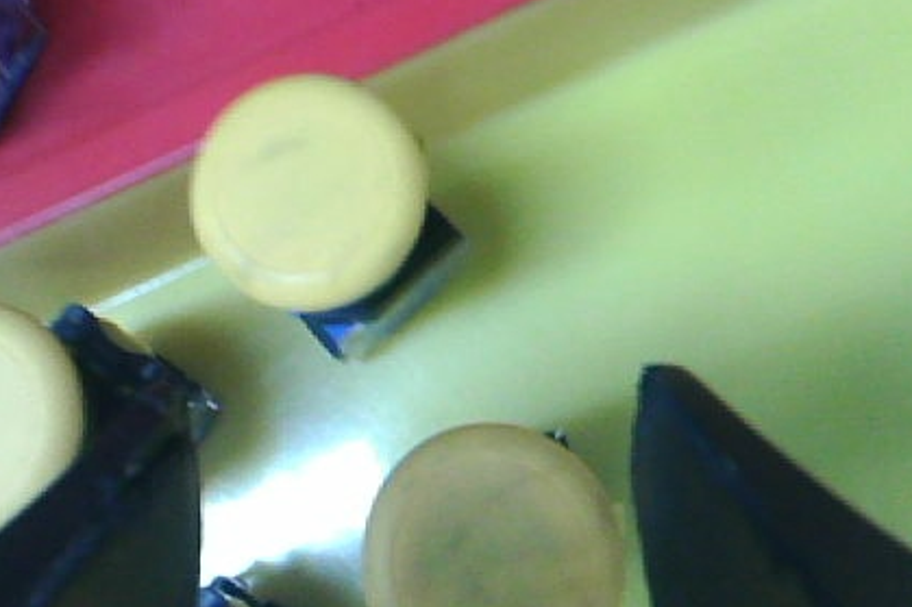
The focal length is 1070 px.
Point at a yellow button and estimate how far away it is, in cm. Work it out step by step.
Location: (310, 179)
Endpoints: (225, 109), (390, 273)
Size in pixels = √((390 - 225)² + (273 - 109)²) = 233 px
Real size ≈ 3.8 cm
Depth = focal length · real size / size in pixels = 1070 · 3.8 / 233 = 17.5 cm
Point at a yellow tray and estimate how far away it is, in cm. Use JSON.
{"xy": [793, 157], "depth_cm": 23.9}
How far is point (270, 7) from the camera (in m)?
0.261
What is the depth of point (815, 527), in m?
0.081
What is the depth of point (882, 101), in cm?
24.0
